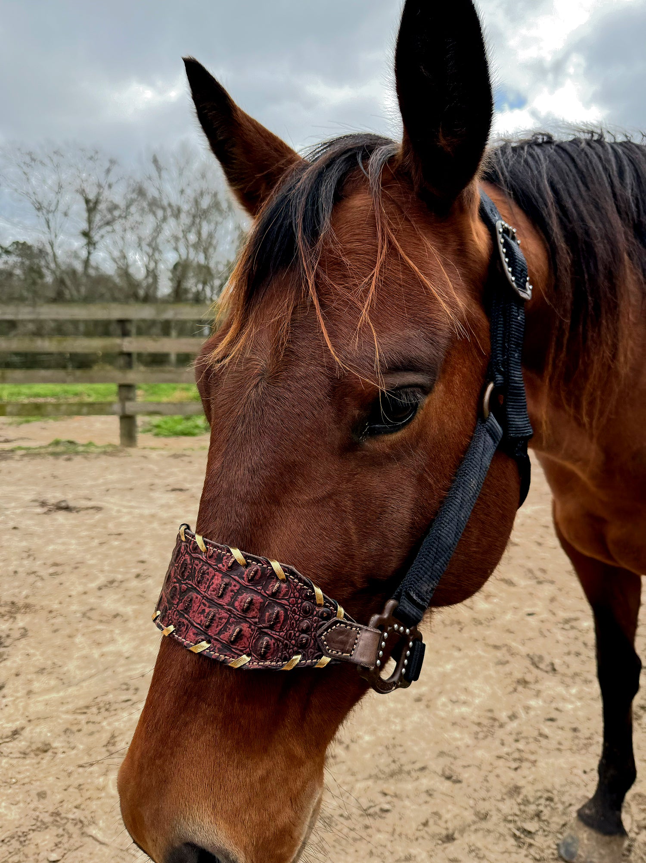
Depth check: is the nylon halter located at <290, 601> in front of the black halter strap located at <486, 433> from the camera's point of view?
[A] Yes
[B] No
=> [A]
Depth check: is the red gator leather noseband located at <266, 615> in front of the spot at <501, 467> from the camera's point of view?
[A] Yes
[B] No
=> [A]
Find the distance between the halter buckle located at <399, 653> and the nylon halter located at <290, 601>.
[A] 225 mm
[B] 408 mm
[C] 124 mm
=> [C]
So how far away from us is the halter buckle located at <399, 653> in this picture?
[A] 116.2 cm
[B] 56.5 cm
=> [B]
